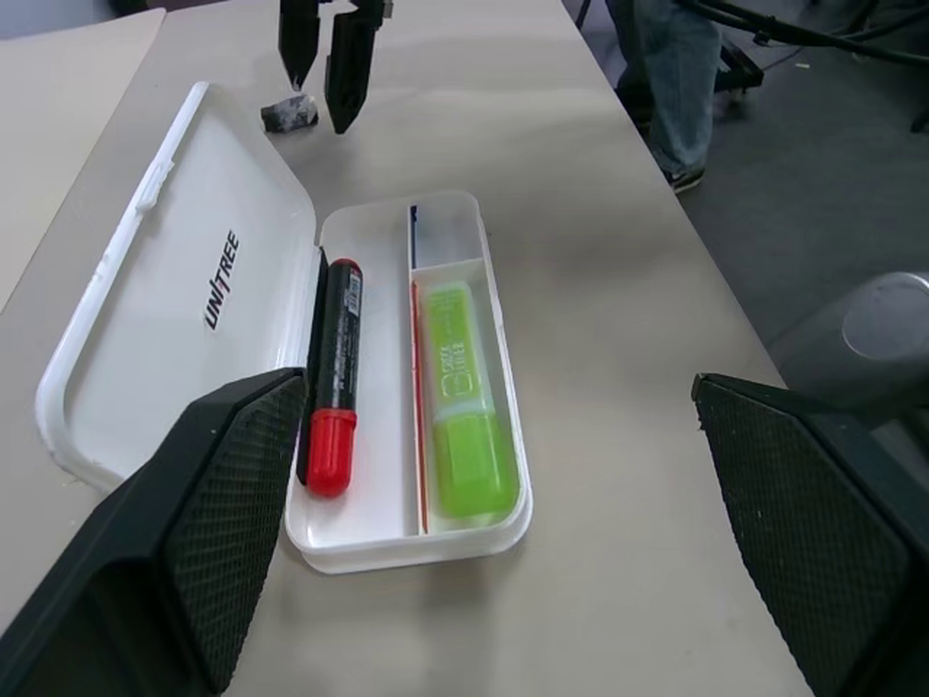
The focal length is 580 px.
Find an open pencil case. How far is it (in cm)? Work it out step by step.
Location: (174, 312)
Endpoints: (101, 263), (522, 444)
Size in the image = sqrt((522 - 101)**2 + (444 - 263)**2) = 458 px
Physical size ~ 13.6 cm
Depth = focal length * physical size / size in the image = 580 * 13.6 / 458 = 17.2 cm
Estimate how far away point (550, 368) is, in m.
0.231
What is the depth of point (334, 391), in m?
0.212
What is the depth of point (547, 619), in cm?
16.9
